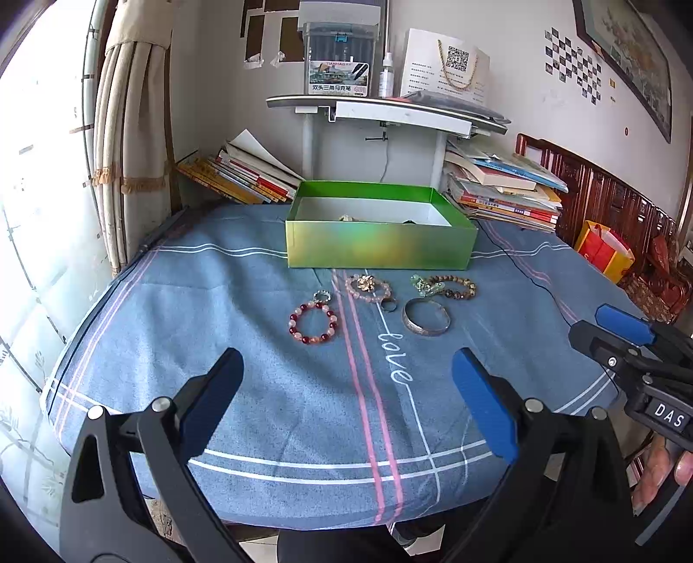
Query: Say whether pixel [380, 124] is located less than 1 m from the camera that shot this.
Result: yep
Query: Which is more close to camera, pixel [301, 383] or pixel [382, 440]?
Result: pixel [382, 440]
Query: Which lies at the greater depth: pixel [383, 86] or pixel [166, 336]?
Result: pixel [383, 86]
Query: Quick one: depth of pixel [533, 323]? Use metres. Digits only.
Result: 0.294
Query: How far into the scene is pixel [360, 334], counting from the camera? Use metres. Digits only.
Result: 0.278
